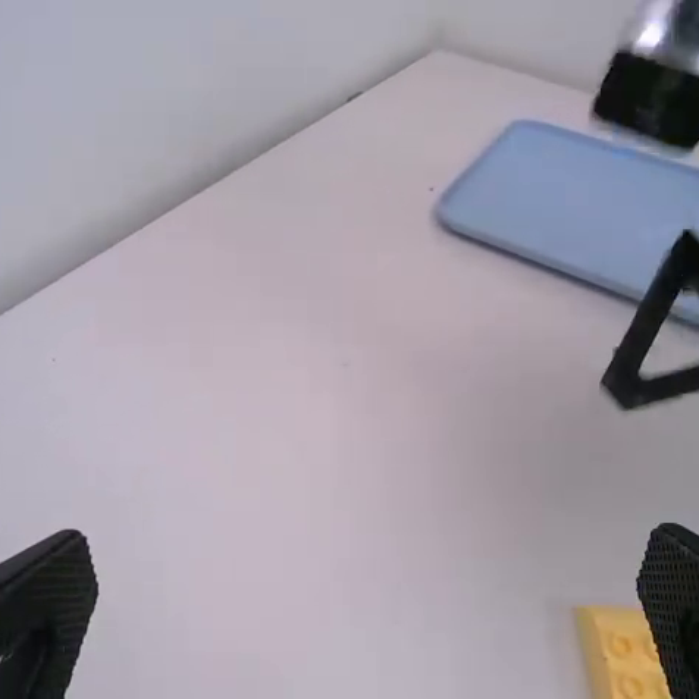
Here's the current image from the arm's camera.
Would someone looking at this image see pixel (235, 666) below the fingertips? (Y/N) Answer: Y
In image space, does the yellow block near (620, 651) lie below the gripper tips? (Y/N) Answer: Y
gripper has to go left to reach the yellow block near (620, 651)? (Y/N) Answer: N
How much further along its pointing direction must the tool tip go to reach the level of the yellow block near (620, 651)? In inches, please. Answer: 3.7 inches
